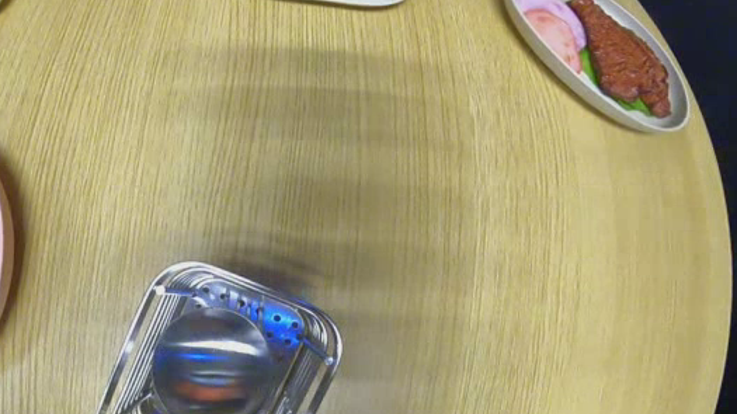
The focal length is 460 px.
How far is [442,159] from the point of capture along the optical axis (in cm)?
29.0

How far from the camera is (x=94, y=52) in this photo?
0.919ft

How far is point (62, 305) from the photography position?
0.226m

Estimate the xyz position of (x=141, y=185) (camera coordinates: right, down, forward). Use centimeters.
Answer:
(-13.5, -2.0, 25.7)

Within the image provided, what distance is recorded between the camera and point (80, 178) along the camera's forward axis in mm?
251

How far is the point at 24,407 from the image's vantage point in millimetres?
200

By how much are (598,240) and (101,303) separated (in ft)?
1.074

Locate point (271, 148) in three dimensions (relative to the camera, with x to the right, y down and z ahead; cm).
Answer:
(-5.6, -4.2, 27.7)

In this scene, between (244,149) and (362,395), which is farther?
(244,149)

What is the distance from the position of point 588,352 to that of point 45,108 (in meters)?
0.413

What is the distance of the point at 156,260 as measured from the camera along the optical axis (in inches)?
9.69

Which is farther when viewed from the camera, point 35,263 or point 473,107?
point 473,107

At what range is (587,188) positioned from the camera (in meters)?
0.302

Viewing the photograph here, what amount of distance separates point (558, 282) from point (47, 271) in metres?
0.324

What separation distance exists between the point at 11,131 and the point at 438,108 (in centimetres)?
28.9

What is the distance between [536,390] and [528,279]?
7.9 centimetres

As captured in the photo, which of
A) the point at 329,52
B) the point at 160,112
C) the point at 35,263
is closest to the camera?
the point at 35,263

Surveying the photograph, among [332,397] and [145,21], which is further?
[145,21]

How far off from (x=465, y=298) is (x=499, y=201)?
0.241 ft

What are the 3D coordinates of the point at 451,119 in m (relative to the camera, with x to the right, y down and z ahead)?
(0.057, -0.067, 0.299)

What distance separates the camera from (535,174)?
0.298m

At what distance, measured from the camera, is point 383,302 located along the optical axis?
261 mm

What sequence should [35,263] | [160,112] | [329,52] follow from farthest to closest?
[329,52]
[160,112]
[35,263]
